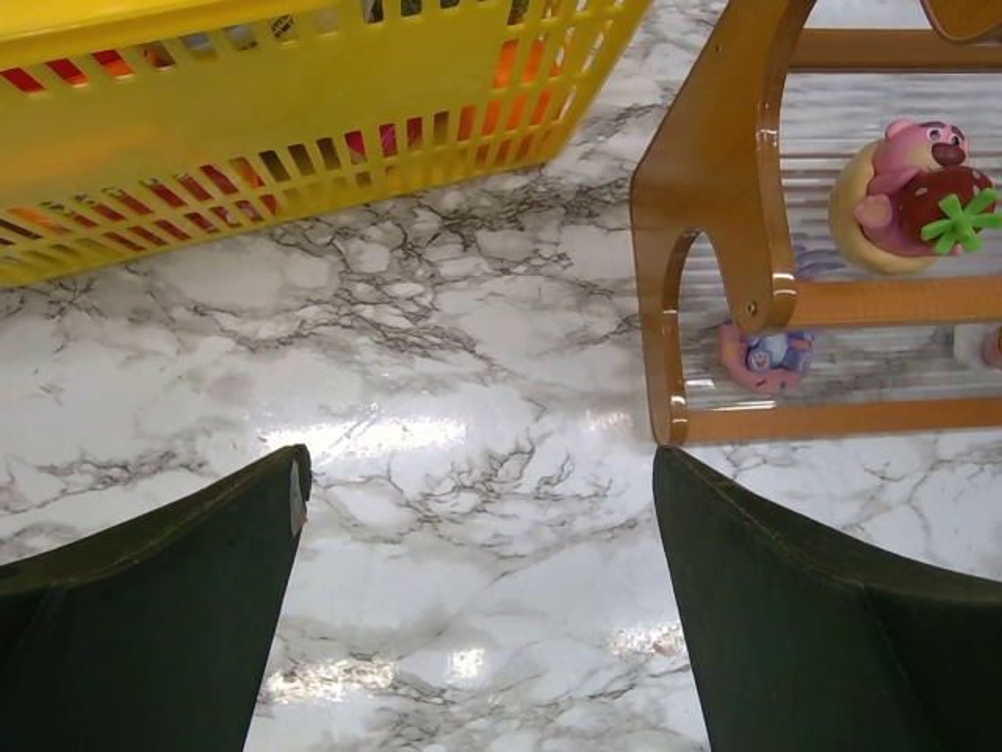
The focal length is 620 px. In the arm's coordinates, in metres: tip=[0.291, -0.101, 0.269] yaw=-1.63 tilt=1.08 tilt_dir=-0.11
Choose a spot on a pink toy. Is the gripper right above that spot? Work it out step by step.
Pink toy: at (913, 149)
Where the gripper would land: (460, 491)
Offset right in the picture ≈ 0.179 m
Offset up in the picture ≈ 0.130 m
Picture right, in the arm's axes = (cos(yaw), sin(yaw)) = (cos(-1.63), sin(-1.63)) = (-0.059, -0.998)
Picture up, in the arm's axes = (-sin(yaw), cos(yaw)) = (0.998, -0.059)
Move = offset right · picture right + offset up · picture up = 0.179 · (-0.059, -0.998) + 0.130 · (0.998, -0.059) = (0.119, -0.186) m
Goal = tip + move = (0.291, -0.101) + (0.119, -0.186) = (0.410, -0.287) m
Distance to move = √(0.119² + (-0.186)²) = 0.221 m
Lined up (within 0.02 m)? 0.221 ≥ 0.02, so no
